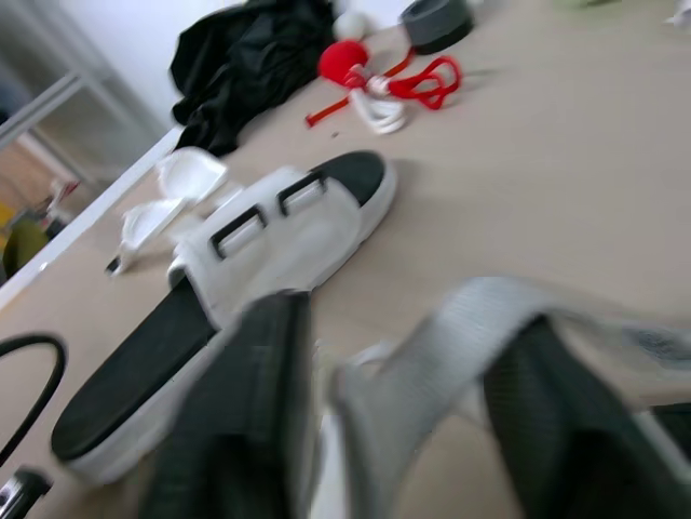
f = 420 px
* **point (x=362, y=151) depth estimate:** 11.4 inches.
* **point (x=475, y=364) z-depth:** 2.9 inches.
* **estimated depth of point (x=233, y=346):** 2.7 inches.
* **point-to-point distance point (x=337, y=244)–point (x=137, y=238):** 6.9 inches.
